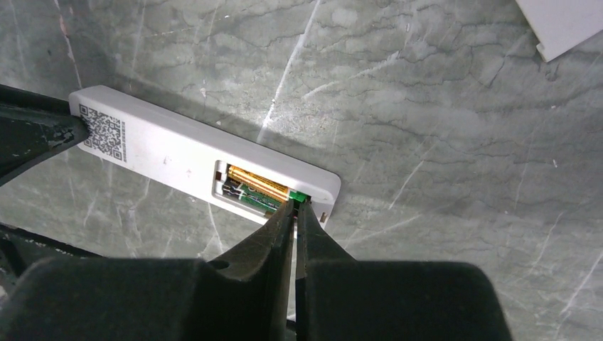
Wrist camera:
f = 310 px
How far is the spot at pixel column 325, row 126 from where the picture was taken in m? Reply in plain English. Close to 0.149 meters.
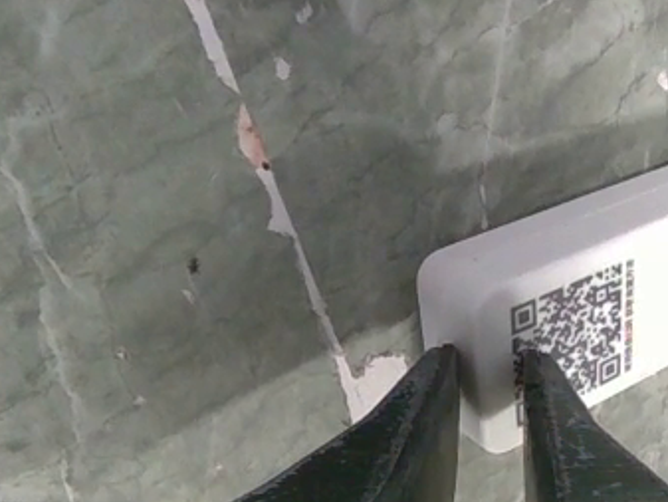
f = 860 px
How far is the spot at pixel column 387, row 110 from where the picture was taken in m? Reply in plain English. Close to 0.148 meters.
